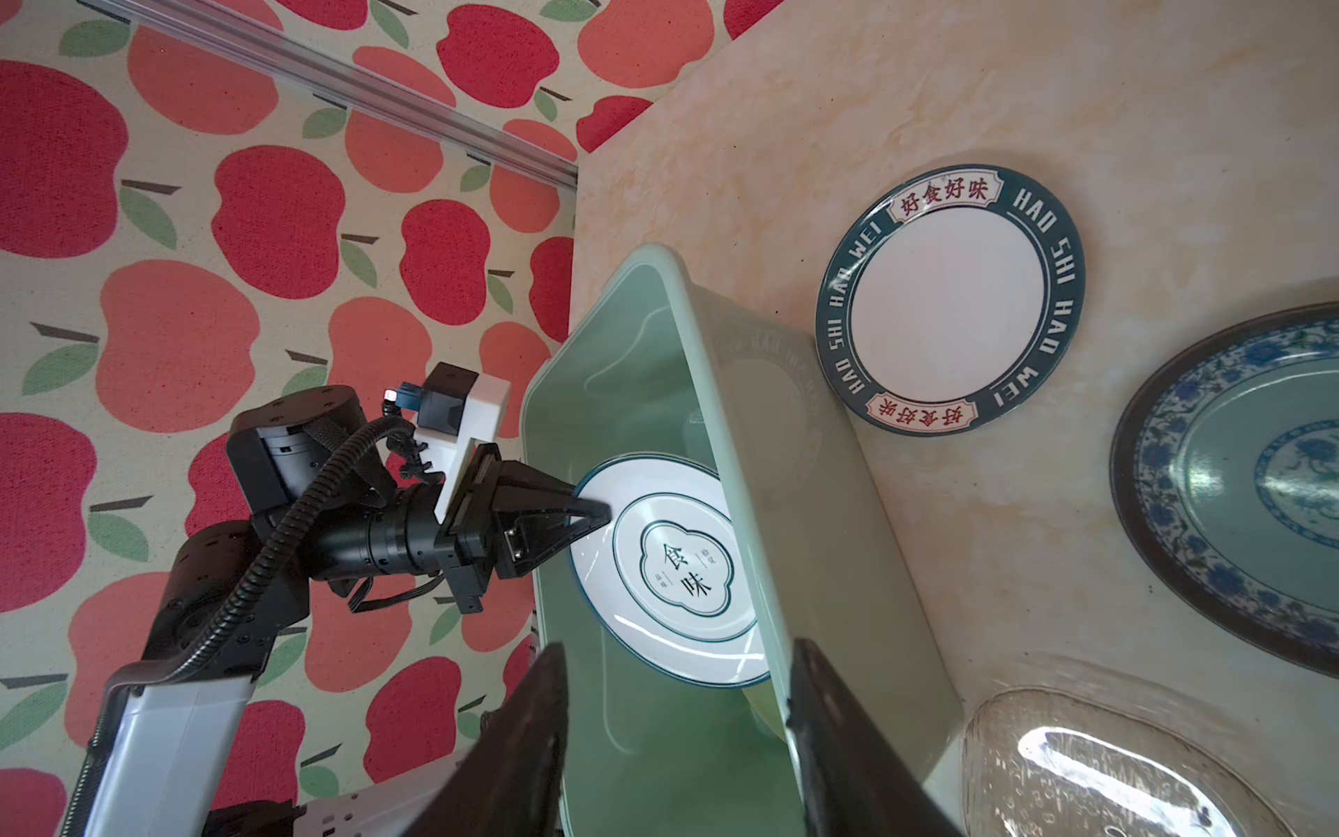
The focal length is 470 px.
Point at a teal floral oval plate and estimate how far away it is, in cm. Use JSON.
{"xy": [1224, 451], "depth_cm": 23.6}
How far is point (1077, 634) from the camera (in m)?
0.277
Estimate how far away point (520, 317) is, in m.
0.832
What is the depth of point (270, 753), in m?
0.613
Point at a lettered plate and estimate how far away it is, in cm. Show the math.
Pixel: (950, 298)
Endpoints: (845, 237), (1056, 364)
Apparent span = sqrt((1056 - 845)^2 + (364 - 237)^2) = 246 px
Real span ≈ 17.7 cm
Depth = focal length * real span / apparent span = 470 * 17.7 / 246 = 33.8 cm
